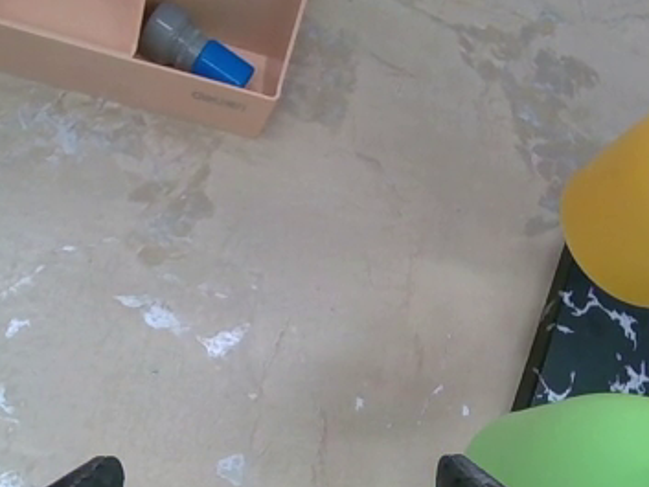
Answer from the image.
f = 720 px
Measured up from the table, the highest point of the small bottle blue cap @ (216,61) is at 1 in.
